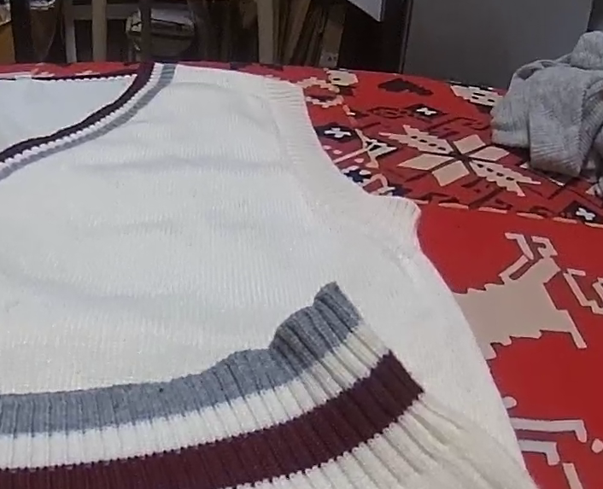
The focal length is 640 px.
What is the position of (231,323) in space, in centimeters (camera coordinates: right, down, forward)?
(-2.4, 2.7, 21.1)

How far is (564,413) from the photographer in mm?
210

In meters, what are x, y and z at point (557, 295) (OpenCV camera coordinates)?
(0.117, 0.018, 0.272)

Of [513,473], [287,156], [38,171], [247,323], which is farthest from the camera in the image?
[287,156]

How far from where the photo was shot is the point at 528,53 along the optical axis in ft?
5.103

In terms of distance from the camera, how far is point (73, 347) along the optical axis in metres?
0.190

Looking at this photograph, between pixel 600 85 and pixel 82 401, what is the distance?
1.173 feet

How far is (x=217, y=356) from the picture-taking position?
197 mm

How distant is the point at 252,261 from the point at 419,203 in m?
0.114

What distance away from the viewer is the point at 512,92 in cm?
42.3

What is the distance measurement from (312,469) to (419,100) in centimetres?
35.2

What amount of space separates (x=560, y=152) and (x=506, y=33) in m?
1.309

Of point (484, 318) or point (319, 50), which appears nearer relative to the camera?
point (484, 318)

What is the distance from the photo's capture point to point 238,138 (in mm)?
339

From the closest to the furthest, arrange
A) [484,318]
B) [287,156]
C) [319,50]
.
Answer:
[484,318]
[287,156]
[319,50]

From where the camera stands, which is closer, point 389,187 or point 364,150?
point 389,187

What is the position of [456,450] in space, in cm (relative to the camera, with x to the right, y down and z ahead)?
(4.2, 5.1, 15.7)

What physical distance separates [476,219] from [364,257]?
88mm

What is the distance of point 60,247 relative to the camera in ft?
0.771

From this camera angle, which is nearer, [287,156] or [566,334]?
[566,334]

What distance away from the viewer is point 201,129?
1.135 feet

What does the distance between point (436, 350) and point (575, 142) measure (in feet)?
0.732

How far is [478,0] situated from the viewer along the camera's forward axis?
147.0 cm
